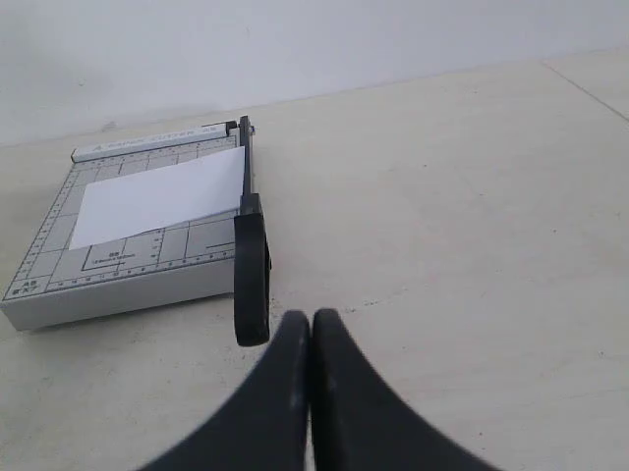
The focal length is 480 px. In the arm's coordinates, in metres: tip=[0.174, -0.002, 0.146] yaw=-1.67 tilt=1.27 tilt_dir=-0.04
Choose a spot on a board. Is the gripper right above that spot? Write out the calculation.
Board: at (118, 285)
Going straight down, the gripper lands: below the image
Offset right in the image ≈ -0.161 m
Offset up in the image ≈ 0.171 m
Image right, in the arm's axes = (cos(yaw), sin(yaw)) = (cos(-1.67), sin(-1.67)) = (-0.099, -0.995)
Image up, in the arm's axes = (-sin(yaw), cos(yaw)) = (0.995, -0.099)
Move = offset right × image right + offset up × image up = -0.161 × (-0.099, -0.995) + 0.171 × (0.995, -0.099) = (0.186, 0.143) m
Target = tip + move = (0.174, -0.002) + (0.186, 0.143) = (0.360, 0.141) m
Length of the move = √(0.186² + 0.143²) = 0.235 m
Lined up (within 0.02 m)? 0.235 ≥ 0.02, so no
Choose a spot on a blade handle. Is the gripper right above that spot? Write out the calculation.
Blade handle: at (251, 277)
Going straight down, the gripper lands: below the image
Offset right in the image ≈ -0.050 m
Offset up in the image ≈ 0.125 m
Image right, in the arm's axes = (cos(yaw), sin(yaw)) = (cos(-1.67), sin(-1.67)) = (-0.099, -0.995)
Image up, in the arm's axes = (-sin(yaw), cos(yaw)) = (0.995, -0.099)
Move = offset right × image right + offset up × image up = -0.050 × (-0.099, -0.995) + 0.125 × (0.995, -0.099) = (0.129, 0.037) m
Target = tip + move = (0.174, -0.002) + (0.129, 0.037) = (0.303, 0.035) m
Length of the move = √(0.129² + 0.037²) = 0.134 m
Lined up (within 0.02 m)? 0.134 ≥ 0.02, so no
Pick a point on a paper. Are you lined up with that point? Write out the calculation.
Paper: at (157, 195)
Going straight down, the gripper lands: below the image
Offset right in the image ≈ -0.161 m
Offset up in the image ≈ 0.282 m
Image right, in the arm's axes = (cos(yaw), sin(yaw)) = (cos(-1.67), sin(-1.67)) = (-0.099, -0.995)
Image up, in the arm's axes = (-sin(yaw), cos(yaw)) = (0.995, -0.099)
Move = offset right × image right + offset up × image up = -0.161 × (-0.099, -0.995) + 0.282 × (0.995, -0.099) = (0.297, 0.132) m
Target = tip + move = (0.174, -0.002) + (0.297, 0.132) = (0.471, 0.130) m
Length of the move = √(0.297² + 0.132²) = 0.325 m
Lined up (within 0.02 m)? 0.325 ≥ 0.02, so no
